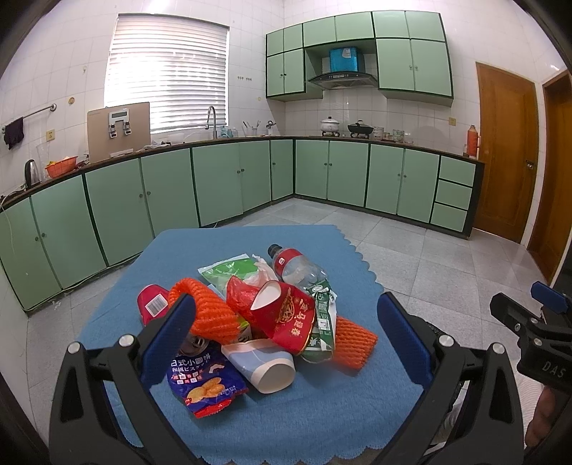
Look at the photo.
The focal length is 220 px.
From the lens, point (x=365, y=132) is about 215.2 cm away.
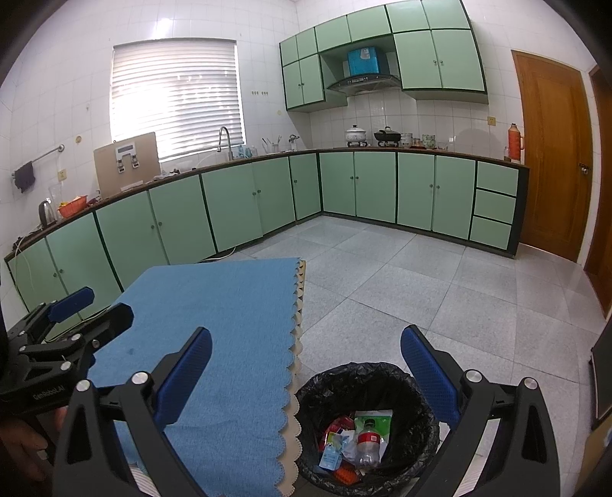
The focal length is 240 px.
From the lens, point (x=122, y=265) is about 131.7 cm away.
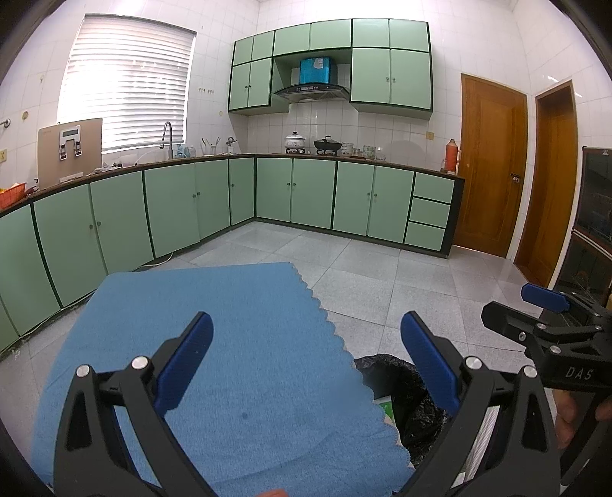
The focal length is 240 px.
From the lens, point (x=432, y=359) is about 7.9 cm away.
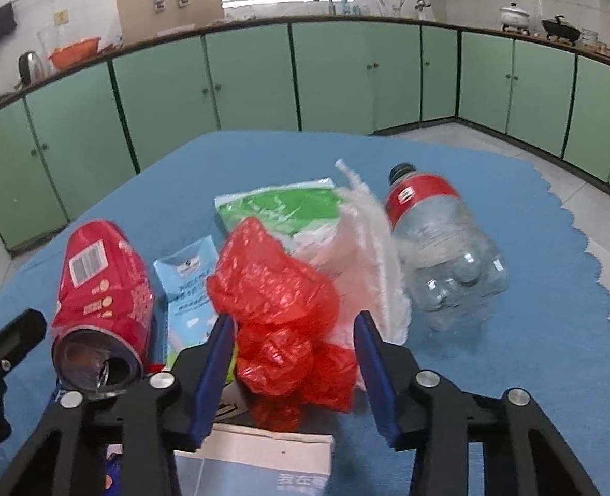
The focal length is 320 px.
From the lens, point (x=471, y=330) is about 17.4 cm away.
